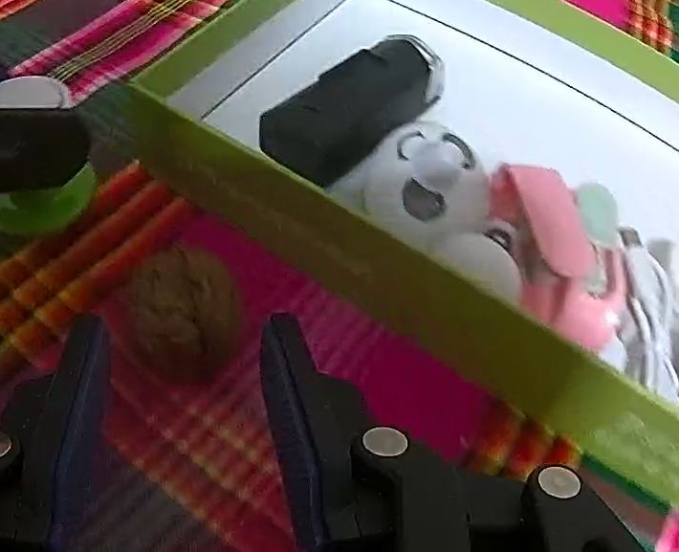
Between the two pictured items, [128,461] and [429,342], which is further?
[429,342]

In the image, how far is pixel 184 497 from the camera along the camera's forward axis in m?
0.125

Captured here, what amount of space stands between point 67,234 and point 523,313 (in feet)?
0.405

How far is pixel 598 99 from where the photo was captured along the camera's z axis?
0.228 metres

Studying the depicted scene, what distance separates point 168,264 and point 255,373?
35mm

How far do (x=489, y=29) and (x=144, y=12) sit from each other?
14.9cm

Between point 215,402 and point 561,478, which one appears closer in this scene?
point 561,478

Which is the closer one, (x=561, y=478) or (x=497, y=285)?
(x=561, y=478)

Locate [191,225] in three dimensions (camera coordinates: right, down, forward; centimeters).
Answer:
(-4.2, -1.4, 16.5)

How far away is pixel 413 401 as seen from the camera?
0.488 feet

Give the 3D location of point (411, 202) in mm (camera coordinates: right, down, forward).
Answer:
(20, -19, 159)

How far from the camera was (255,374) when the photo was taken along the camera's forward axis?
0.144 metres

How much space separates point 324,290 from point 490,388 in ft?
0.173

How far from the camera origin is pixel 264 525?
0.410 feet

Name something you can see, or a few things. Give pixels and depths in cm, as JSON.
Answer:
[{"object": "green box", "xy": [375, 241], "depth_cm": 13.5}]

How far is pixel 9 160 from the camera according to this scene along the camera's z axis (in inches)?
3.99

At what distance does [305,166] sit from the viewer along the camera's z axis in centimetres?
17.1

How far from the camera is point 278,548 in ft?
0.404
